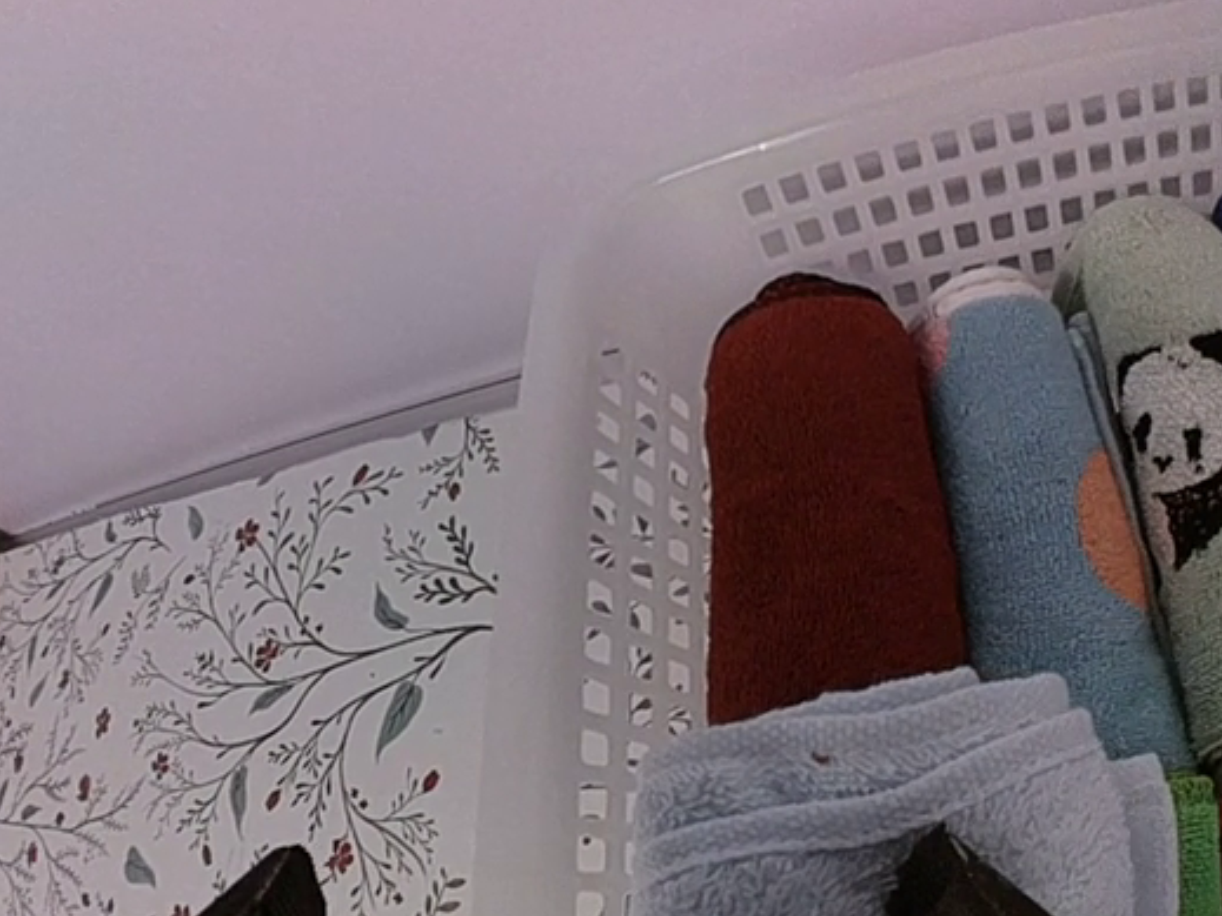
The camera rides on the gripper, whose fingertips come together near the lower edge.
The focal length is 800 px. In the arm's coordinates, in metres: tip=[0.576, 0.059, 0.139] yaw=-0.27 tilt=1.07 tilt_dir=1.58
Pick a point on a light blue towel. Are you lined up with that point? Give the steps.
Light blue towel: at (1046, 538)
Going straight down, the gripper lands at: (618, 891)
Error right in the picture ≈ 0.071 m
Error up in the picture ≈ 0.064 m
Picture right, in the arm's axes = (cos(yaw), sin(yaw)) = (cos(-0.27), sin(-0.27)) = (0.964, -0.267)
Picture up, in the arm's axes = (-sin(yaw), cos(yaw)) = (0.267, 0.964)
Move = error right · picture right + error up · picture up = 0.071 · (0.964, -0.267) + 0.064 · (0.267, 0.964) = (0.086, 0.043) m
Target = tip + move = (0.576, 0.059) + (0.086, 0.043) = (0.662, 0.102) m
Length of the move = √(0.086² + 0.043²) = 0.096 m
Lined up (within 0.02 m)? 0.096 ≥ 0.02, so no
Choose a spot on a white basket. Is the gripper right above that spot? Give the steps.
White basket: at (961, 156)
Going straight down, the gripper lands at: (618, 891)
Error right in the picture ≈ 0.083 m
Error up in the picture ≈ 0.159 m
Picture right, in the arm's axes = (cos(yaw), sin(yaw)) = (cos(-0.27), sin(-0.27)) = (0.964, -0.267)
Picture up, in the arm's axes = (-sin(yaw), cos(yaw)) = (0.267, 0.964)
Move = error right · picture right + error up · picture up = 0.083 · (0.964, -0.267) + 0.159 · (0.267, 0.964) = (0.122, 0.131) m
Target = tip + move = (0.576, 0.059) + (0.122, 0.131) = (0.698, 0.190) m
Length of the move = √(0.122² + 0.131²) = 0.179 m
Lined up (within 0.02 m)? 0.179 ≥ 0.02, so no
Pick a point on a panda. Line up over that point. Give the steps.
Panda: at (1197, 460)
Going straight down, the gripper lands at: (618, 891)
Error right in the picture ≈ 0.110 m
Error up in the picture ≈ 0.071 m
Picture right, in the arm's axes = (cos(yaw), sin(yaw)) = (cos(-0.27), sin(-0.27)) = (0.964, -0.267)
Picture up, in the arm's axes = (-sin(yaw), cos(yaw)) = (0.267, 0.964)
Move = error right · picture right + error up · picture up = 0.110 · (0.964, -0.267) + 0.071 · (0.267, 0.964) = (0.125, 0.039) m
Target = tip + move = (0.576, 0.059) + (0.125, 0.039) = (0.701, 0.098) m
Length of the move = √(0.125² + 0.039²) = 0.131 m
Lined up before moving (within 0.02 m)? 0.131 ≥ 0.02, so no
